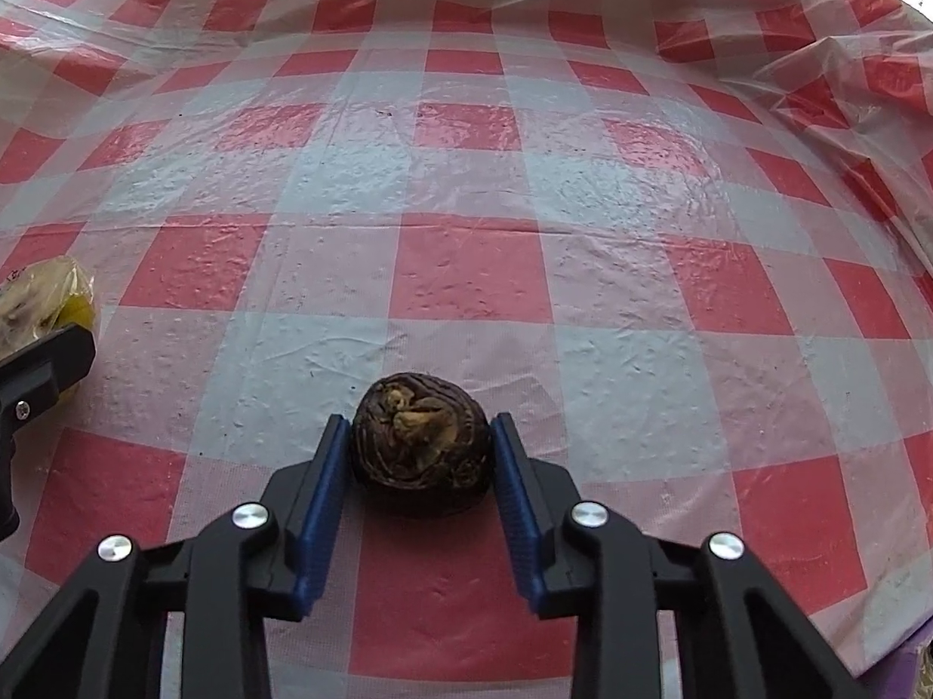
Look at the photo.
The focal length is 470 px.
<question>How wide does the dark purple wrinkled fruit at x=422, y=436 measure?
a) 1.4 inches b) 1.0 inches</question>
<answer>a</answer>
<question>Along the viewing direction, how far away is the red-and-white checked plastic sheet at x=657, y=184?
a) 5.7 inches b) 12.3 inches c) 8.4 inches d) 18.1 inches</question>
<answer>c</answer>
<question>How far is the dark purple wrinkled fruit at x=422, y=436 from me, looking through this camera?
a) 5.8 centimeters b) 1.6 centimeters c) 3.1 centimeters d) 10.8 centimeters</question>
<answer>d</answer>
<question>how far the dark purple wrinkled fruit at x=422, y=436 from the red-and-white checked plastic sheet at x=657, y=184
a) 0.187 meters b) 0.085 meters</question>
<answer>a</answer>
